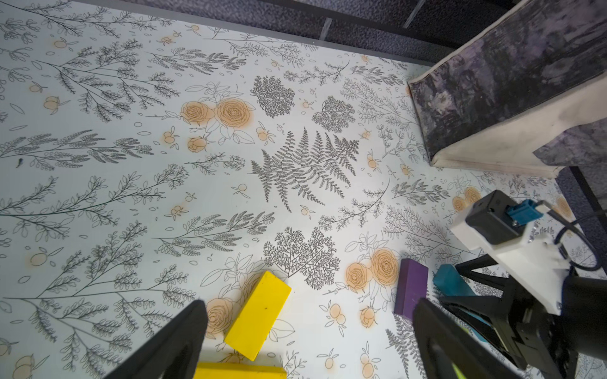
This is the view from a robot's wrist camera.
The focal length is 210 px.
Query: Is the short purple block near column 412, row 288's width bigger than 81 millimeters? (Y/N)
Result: N
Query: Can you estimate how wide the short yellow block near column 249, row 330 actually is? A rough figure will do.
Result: 3 centimeters
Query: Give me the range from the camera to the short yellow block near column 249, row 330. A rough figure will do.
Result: 18 centimeters
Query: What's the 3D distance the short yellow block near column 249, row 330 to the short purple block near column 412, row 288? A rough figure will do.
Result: 18 centimeters
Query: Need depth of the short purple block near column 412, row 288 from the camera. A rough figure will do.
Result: 24 centimeters
